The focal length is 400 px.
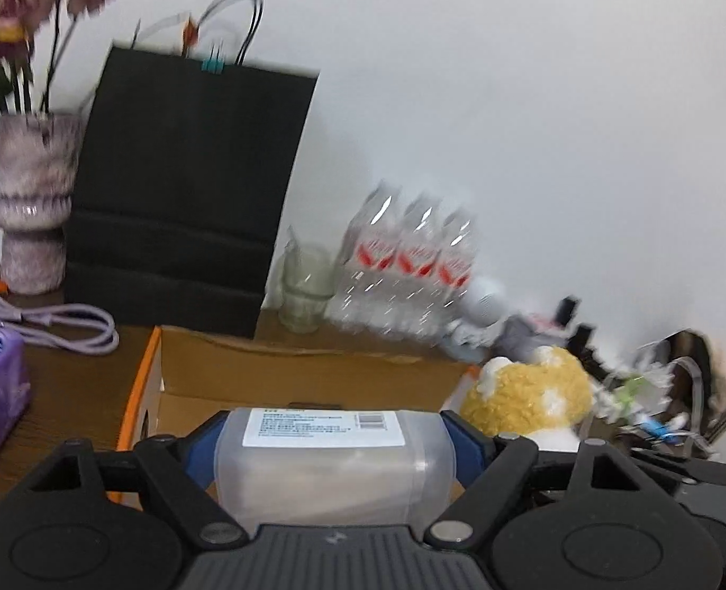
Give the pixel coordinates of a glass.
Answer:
(308,289)

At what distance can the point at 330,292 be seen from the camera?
567 mm

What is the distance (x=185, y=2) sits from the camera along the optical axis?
0.387 meters

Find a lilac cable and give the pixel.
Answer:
(64, 323)

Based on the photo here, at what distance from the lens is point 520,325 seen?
67.0 centimetres

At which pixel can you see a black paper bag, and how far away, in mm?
[191,193], 401 mm

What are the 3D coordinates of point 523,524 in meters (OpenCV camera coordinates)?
(0.029, 0.040, 0.058)

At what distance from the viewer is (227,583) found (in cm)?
4.3

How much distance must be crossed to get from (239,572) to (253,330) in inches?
17.81

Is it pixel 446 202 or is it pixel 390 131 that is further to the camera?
pixel 446 202

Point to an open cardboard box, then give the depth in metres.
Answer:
(297, 360), 0.361 metres

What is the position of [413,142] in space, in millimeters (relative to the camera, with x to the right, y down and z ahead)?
(75, -222, 545)

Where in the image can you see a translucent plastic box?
(334,474)

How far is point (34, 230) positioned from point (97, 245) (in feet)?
0.359

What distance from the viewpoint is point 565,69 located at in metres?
0.536

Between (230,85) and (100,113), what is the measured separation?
151 mm

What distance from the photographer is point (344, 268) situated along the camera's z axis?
0.559m

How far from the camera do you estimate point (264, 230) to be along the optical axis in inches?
17.15

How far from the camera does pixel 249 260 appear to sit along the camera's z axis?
1.457 feet

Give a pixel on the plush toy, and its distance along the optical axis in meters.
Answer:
[530, 395], 0.191 meters

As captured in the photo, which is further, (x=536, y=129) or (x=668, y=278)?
(x=668, y=278)

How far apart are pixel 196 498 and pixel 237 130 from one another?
40.7 centimetres

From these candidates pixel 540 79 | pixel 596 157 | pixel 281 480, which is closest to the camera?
pixel 281 480
